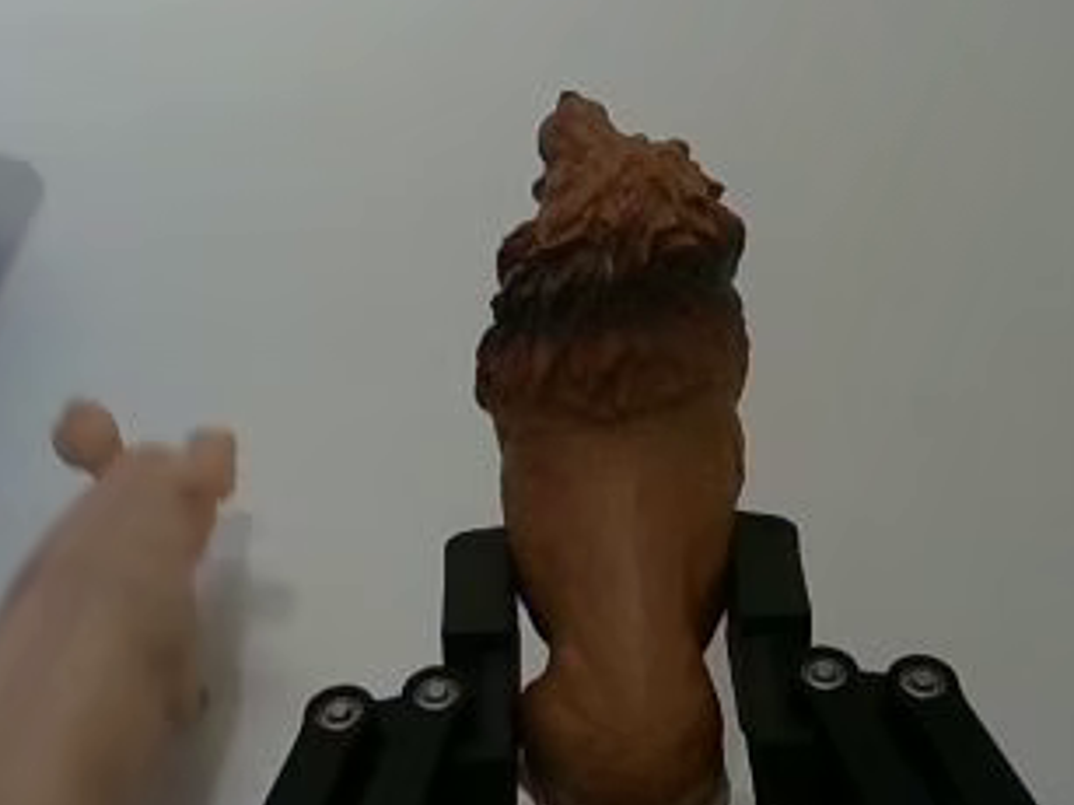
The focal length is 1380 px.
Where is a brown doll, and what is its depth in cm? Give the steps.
Location: (603, 428)
Endpoints: (501, 467), (742, 475)
Apparent size = √((742 − 501)² + (475 − 467)²) = 241 px
Real size ≈ 2.8 cm
Distance = focal length × real size ÷ apparent size = 1380 × 2.8 ÷ 241 = 16.0 cm
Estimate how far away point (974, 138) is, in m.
0.357
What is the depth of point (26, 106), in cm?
33.9
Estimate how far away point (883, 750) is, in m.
0.138
